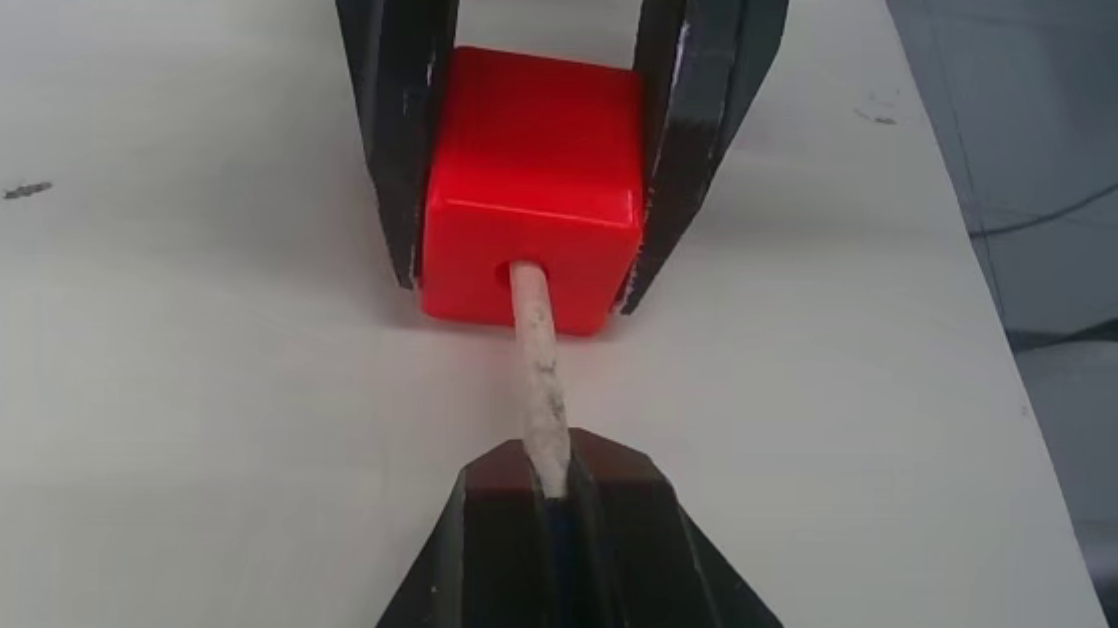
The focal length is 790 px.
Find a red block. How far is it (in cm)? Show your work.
Pixel: (536, 167)
Opposite edges: (431, 180), (642, 204)
Span in the image = √((642 - 431)² + (204 - 180)²) = 212 px
True span ≈ 2.8 cm
Depth = focal length · true span / span in the image = 790 · 2.8 / 212 = 10.4 cm
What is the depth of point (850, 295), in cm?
14.2
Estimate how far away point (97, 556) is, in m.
0.109
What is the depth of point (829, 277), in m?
0.144
